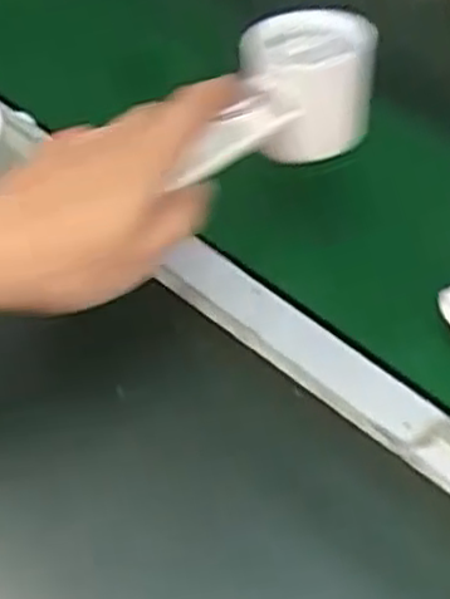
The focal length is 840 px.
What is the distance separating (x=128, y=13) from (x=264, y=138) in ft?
1.316

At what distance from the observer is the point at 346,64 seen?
0.421 metres

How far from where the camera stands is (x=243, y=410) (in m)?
0.452

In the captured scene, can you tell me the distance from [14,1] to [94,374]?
0.426 meters

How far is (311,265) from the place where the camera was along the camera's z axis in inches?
25.30

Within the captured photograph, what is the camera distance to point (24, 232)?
329 mm

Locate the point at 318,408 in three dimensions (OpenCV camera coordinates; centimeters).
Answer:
(4.9, 5.8, 44.5)

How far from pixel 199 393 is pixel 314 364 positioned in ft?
0.209

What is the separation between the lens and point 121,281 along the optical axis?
1.191 ft

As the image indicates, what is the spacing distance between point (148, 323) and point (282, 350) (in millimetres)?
72

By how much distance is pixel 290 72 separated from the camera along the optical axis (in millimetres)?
420

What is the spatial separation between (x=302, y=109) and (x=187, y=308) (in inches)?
4.55

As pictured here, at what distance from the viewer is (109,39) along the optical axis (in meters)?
0.771

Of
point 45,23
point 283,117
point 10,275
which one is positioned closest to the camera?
point 10,275

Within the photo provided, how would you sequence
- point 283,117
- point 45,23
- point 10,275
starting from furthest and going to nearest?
1. point 45,23
2. point 283,117
3. point 10,275

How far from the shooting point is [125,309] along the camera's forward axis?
0.446 metres

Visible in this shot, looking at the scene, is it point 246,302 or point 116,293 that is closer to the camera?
point 116,293

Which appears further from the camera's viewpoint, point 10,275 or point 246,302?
point 246,302

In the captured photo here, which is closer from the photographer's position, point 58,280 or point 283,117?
point 58,280

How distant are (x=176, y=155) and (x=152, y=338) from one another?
0.108m

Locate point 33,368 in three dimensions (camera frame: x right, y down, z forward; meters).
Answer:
(-0.104, 0.037, 0.447)

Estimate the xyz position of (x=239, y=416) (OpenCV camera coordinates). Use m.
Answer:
(0.008, 0.063, 0.454)

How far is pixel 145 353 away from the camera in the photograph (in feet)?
1.474
